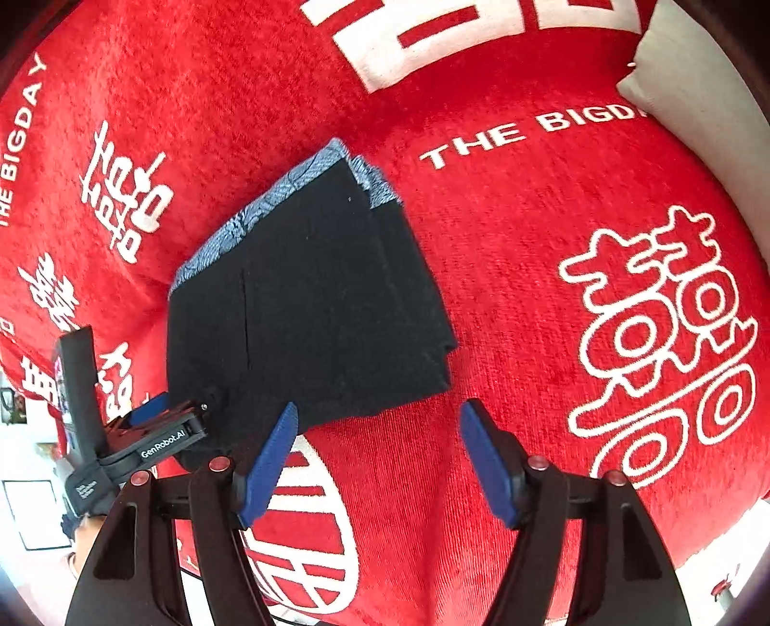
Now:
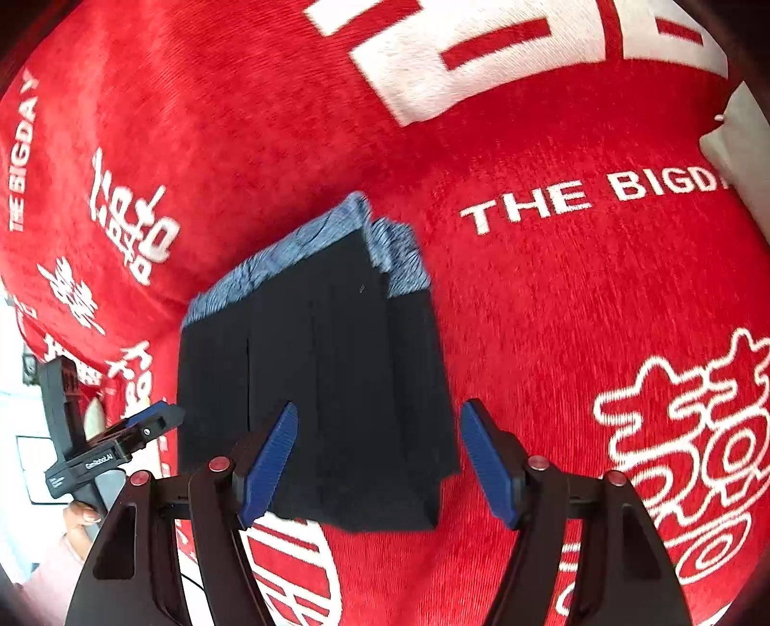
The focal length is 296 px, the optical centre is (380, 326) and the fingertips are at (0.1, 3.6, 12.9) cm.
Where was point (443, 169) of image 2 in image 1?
[403, 129]
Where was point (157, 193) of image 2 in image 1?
[157, 160]
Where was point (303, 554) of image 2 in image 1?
[308, 504]
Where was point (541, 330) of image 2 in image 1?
[499, 222]
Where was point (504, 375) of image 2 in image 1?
[475, 260]
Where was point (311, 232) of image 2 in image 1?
[300, 170]
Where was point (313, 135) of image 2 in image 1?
[300, 100]
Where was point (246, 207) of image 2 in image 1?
[238, 167]
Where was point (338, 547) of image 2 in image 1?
[345, 479]
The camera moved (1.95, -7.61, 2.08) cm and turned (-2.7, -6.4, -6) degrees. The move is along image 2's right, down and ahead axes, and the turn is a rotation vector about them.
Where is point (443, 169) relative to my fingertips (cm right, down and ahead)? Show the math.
Match in image 1: (403, 129)
Lens distortion: too large to triangulate
Depth ≈ 21.2 cm
Right of the camera ≈ 5.2 cm
Down from the camera ≈ -12.7 cm
From the fingertips = (right, down, depth) − fingertips = (5.2, -12.7, 21.2) − (0.1, 3.6, 12.9) = (5.1, -16.3, 8.3) cm
Between the fingers? no
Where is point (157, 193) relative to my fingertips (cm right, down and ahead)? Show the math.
Match in image 1: (157, 160)
Lens distortion: too large to triangulate
Depth ≈ 18.3 cm
Right of the camera ≈ -19.3 cm
Down from the camera ≈ -11.5 cm
From the fingertips = (right, down, depth) − fingertips = (-19.3, -11.5, 18.3) − (0.1, 3.6, 12.9) = (-19.4, -15.1, 5.4) cm
Between the fingers? no
